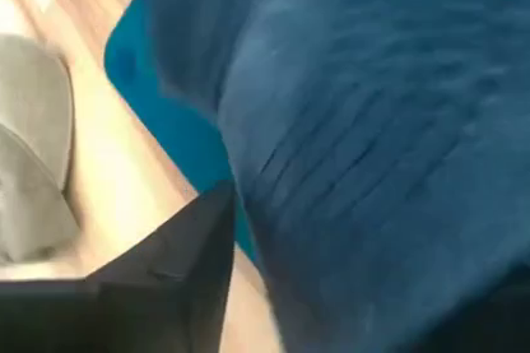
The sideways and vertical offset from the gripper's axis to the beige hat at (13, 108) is 20.9 centimetres left and 4.9 centimetres down.
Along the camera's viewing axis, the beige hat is 33.6 centimetres out.
